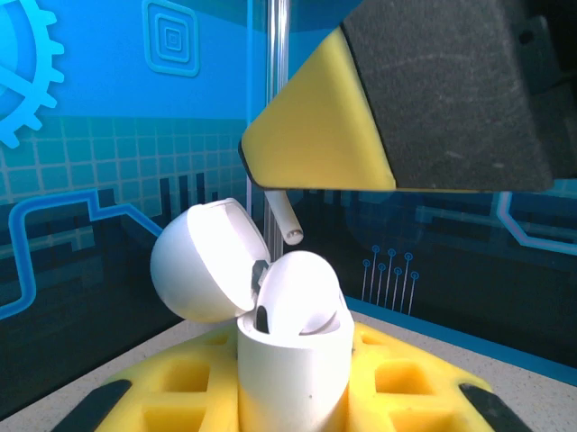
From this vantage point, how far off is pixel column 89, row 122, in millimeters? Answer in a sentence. Pixel column 89, row 122 is at a depth of 513 mm.
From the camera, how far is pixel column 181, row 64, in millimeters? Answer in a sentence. From where the picture was taken, pixel column 181, row 64 is about 628 mm away.
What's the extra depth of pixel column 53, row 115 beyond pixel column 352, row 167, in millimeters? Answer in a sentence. With pixel column 352, row 167 set to zero depth, pixel column 53, row 115 sits at 398 mm.
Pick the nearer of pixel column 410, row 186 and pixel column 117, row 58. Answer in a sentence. From the camera's viewpoint, the closer of pixel column 410, row 186 and pixel column 117, row 58 is pixel column 410, row 186.
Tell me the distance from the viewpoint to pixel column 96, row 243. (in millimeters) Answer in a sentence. In camera coordinates, pixel column 96, row 243 has a depth of 549 mm.
